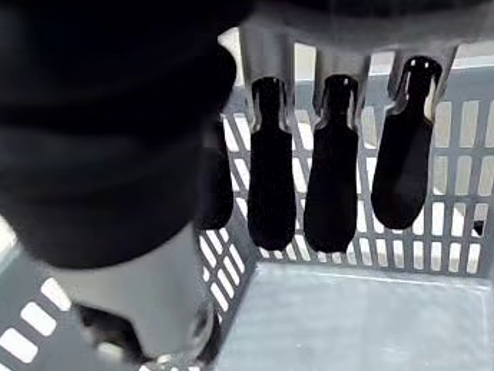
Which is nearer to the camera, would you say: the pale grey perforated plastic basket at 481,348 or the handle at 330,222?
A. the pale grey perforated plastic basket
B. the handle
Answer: B
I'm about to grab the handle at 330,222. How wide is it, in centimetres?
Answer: 1.2 centimetres
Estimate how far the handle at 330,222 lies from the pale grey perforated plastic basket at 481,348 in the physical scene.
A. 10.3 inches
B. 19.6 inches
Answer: A
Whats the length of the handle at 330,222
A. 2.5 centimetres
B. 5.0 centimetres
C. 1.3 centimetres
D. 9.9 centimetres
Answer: B
